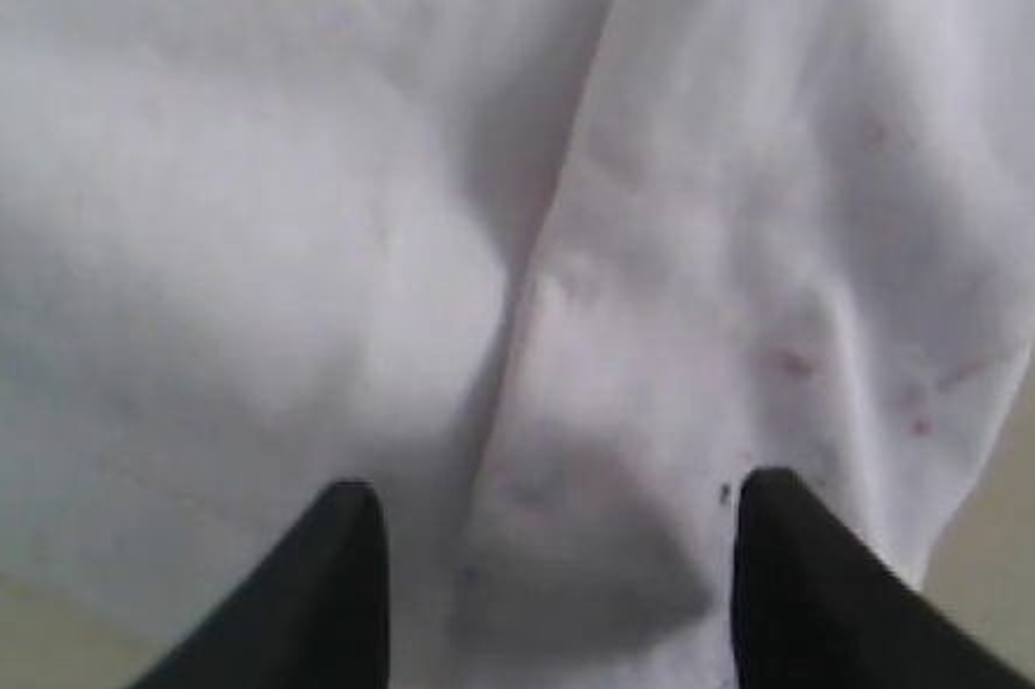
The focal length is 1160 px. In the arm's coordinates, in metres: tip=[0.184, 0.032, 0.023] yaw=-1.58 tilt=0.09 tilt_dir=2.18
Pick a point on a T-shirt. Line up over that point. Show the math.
T-shirt: at (610, 560)
Spot straight below the gripper: (583, 457)
Offset right in the picture ≈ 0.004 m
Offset up in the picture ≈ -0.014 m
Picture right, in the arm's axes = (cos(yaw), sin(yaw)) = (cos(-1.58), sin(-1.58)) = (-0.009, -1.000)
Picture up, in the arm's axes = (-sin(yaw), cos(yaw)) = (1.000, -0.009)
Move = offset right × picture right + offset up × picture up = 0.004 × (-0.009, -1.000) + (-0.014) × (1.000, -0.009) = (-0.014, -0.004) m
Goal = tip + move = (0.184, 0.032) + (-0.014, -0.004) = (0.170, 0.028) m
Distance to move = √((-0.014)² + (-0.004)²) = 0.015 m
Lined up already (within 0.02 m)? 0.015 < 0.02, so yes
